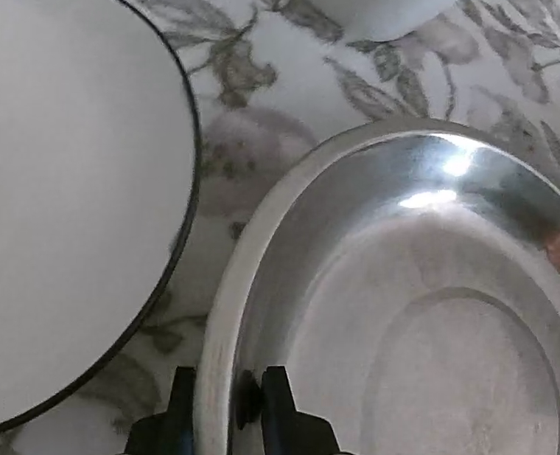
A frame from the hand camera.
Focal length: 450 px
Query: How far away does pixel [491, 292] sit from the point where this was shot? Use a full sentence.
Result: Pixel [491, 292] has a depth from the camera of 18.9 centimeters.
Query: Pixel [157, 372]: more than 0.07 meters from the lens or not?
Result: Yes
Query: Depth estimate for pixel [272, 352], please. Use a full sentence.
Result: The distance from the camera to pixel [272, 352] is 14.2 centimeters.
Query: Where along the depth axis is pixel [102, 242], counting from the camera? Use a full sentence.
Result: Looking through the camera, pixel [102, 242] is about 13.8 centimeters away.
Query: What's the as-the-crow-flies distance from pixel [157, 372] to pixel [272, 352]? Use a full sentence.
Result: Between pixel [157, 372] and pixel [272, 352], the distance is 3.9 centimeters.
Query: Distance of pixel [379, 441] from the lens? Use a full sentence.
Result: Pixel [379, 441] lies at roughly 14.7 centimeters from the camera.
